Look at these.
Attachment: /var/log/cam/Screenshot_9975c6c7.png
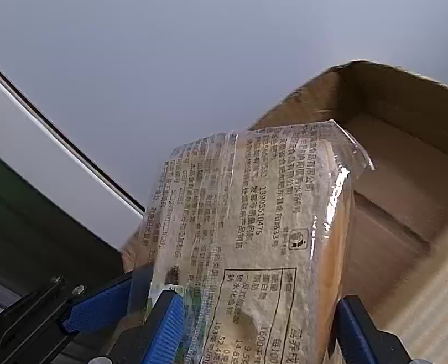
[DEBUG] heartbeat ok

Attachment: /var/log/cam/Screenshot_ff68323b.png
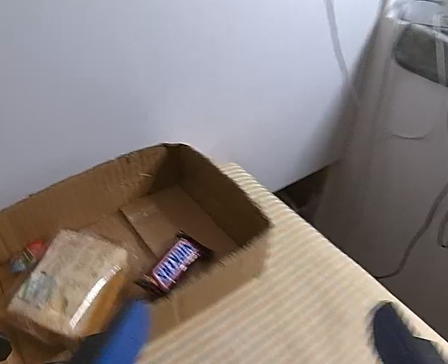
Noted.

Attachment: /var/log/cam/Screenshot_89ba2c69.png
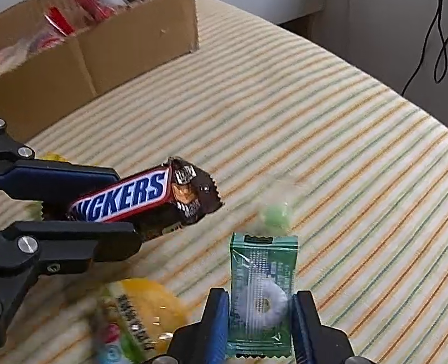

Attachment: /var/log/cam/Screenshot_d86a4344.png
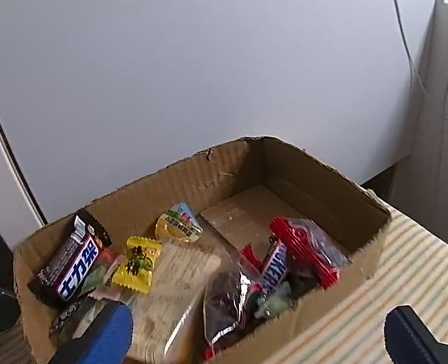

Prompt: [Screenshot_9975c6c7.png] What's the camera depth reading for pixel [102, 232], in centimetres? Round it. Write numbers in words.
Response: Twenty-five centimetres.

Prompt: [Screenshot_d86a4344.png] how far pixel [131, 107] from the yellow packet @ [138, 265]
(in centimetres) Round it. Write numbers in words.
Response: Thirteen centimetres.

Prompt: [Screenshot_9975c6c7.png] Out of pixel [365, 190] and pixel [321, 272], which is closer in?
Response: Pixel [321, 272].

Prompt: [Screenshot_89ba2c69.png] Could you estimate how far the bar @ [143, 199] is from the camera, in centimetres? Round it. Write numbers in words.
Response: Fourteen centimetres.

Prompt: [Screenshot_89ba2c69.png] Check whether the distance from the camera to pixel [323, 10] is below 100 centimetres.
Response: Yes.

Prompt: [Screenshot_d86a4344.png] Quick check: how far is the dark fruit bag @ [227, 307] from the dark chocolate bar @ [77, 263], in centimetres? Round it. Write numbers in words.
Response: Thirteen centimetres.

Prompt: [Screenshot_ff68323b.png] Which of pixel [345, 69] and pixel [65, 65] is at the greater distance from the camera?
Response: Pixel [345, 69].

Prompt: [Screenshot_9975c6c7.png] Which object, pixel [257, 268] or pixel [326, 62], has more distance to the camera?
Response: Pixel [326, 62].

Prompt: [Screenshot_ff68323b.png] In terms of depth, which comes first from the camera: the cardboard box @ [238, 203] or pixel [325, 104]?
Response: The cardboard box @ [238, 203].

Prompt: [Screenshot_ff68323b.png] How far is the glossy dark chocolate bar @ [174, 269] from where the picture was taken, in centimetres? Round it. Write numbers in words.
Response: Twenty-nine centimetres.

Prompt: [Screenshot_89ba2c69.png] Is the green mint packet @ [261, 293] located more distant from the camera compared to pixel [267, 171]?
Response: No.

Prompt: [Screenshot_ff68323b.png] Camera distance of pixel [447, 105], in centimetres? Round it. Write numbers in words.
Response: Forty-five centimetres.

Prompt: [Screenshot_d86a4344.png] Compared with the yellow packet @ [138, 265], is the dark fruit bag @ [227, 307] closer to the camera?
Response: Yes.

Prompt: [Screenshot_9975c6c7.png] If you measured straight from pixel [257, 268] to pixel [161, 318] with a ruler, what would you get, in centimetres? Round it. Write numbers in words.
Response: Three centimetres.

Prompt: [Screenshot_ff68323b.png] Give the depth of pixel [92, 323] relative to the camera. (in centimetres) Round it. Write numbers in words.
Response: Twenty-three centimetres.

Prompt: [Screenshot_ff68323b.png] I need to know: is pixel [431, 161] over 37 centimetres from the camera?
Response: Yes.

